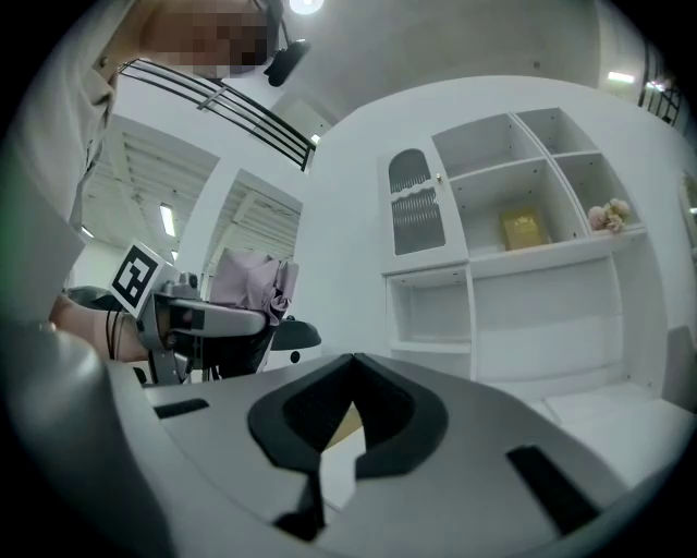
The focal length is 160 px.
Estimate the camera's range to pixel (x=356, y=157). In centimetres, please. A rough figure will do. It's roughly 137 cm from the lens.
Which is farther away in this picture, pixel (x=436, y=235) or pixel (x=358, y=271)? Pixel (x=358, y=271) lies farther out.
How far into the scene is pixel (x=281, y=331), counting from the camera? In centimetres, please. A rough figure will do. 67 cm.
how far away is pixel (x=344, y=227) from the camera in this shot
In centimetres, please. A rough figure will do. It's about 122 cm away.
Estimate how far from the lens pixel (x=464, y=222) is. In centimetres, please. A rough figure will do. I'd say 66 cm.
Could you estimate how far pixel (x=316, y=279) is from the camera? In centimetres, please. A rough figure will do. It's about 130 cm away.
